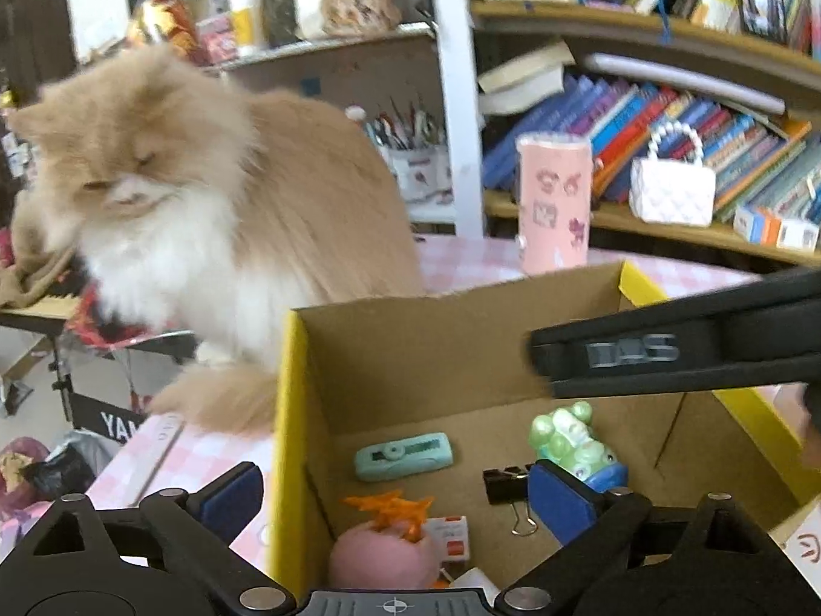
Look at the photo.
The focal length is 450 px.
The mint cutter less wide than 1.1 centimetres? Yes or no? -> no
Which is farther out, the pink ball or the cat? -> the cat
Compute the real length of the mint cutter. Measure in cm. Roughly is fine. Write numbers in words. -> seven centimetres
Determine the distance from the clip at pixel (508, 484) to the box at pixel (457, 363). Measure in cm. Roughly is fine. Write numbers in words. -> nine centimetres
